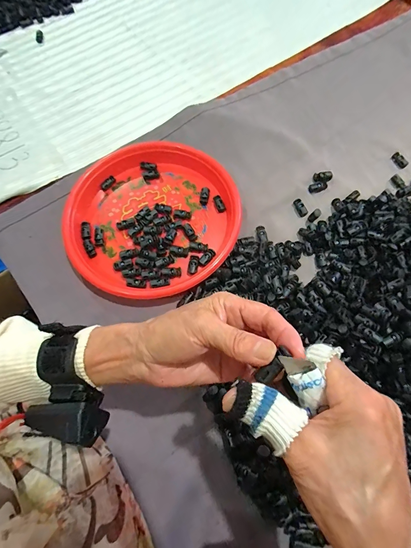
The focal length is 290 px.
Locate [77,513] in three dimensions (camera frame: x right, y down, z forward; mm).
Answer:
(-119, 223, 274)

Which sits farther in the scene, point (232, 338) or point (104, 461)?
point (104, 461)

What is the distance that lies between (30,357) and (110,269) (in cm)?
18.7

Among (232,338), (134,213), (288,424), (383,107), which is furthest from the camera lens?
(383,107)

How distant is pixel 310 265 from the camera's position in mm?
426

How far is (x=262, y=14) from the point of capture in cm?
63.0

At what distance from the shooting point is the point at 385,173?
46.7cm

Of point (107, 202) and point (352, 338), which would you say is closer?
point (352, 338)

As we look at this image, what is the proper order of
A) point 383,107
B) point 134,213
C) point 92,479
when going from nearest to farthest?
point 92,479
point 134,213
point 383,107

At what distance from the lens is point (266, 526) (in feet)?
1.035

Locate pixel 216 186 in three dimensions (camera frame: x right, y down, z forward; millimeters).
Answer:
(18, -139, 468)

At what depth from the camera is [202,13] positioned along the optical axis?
642mm

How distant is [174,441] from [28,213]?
1.320ft

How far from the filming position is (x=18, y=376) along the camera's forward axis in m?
0.264

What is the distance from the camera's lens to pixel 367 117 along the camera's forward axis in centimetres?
50.6

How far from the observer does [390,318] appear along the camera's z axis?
344mm

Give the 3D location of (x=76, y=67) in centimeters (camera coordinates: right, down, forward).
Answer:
(-26.3, -41.9, 59.9)

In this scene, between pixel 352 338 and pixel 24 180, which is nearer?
pixel 352 338

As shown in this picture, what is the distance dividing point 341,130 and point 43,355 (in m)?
0.548

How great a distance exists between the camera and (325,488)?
5.75 inches

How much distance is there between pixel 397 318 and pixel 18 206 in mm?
562

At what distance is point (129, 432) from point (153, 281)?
190 mm

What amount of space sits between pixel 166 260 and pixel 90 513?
0.292 metres
